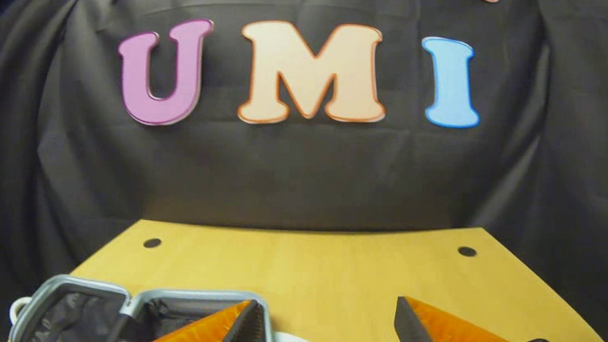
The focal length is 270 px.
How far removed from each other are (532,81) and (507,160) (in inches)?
12.40

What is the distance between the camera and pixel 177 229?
698 mm

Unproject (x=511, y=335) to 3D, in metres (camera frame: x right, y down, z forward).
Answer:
(0.344, 0.310, 0.257)

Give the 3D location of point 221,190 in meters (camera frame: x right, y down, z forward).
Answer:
(-0.221, 0.056, 0.682)

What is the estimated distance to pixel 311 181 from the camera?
665mm

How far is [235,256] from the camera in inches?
22.64

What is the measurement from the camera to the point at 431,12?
536mm

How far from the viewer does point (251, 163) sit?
656 millimetres

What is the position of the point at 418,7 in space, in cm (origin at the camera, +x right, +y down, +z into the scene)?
(28.6, -50.6, 53.5)

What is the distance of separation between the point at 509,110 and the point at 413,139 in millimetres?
341

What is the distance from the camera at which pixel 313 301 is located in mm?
424

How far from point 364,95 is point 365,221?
37.6 centimetres

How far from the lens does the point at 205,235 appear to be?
0.671 meters

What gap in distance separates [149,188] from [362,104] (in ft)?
2.117

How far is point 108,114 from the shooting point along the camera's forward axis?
2.037ft

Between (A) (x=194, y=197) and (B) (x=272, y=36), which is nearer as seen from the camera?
(B) (x=272, y=36)

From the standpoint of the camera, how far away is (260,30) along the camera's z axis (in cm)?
55.7

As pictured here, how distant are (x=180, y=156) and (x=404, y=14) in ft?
2.370

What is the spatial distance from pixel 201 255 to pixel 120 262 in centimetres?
22.6
